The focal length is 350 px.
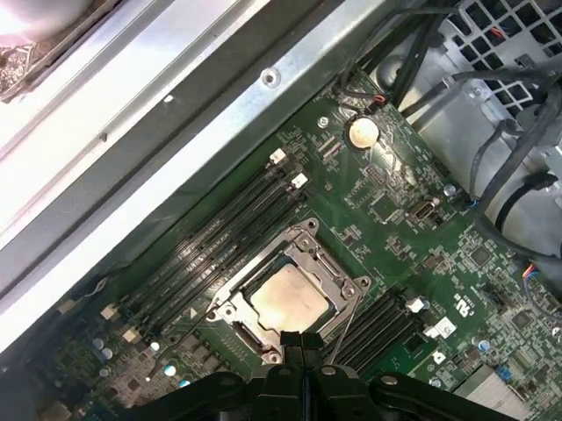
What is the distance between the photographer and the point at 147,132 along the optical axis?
0.09m

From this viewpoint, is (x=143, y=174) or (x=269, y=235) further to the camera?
(x=269, y=235)

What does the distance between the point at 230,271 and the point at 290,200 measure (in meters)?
0.07

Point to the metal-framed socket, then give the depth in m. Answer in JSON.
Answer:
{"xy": [312, 247], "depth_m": 0.239}

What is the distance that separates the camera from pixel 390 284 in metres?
0.25

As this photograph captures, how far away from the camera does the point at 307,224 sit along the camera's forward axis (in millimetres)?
242

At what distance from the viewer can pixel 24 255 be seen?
0.09m

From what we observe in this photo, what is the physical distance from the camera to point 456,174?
0.26 meters

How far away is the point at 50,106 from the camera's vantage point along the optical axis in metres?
0.25

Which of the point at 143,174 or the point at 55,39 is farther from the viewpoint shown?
the point at 55,39

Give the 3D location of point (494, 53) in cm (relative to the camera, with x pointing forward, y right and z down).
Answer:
(22.3, 13.9, -10.5)

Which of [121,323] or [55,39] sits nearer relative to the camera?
[121,323]

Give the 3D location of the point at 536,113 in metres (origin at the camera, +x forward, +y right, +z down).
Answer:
(0.188, 0.140, -0.056)

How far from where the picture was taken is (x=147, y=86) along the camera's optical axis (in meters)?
0.26

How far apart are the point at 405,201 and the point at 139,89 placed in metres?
0.21

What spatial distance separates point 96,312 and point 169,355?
60mm

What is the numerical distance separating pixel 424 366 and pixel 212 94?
0.831 ft

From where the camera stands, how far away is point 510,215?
26.3 centimetres
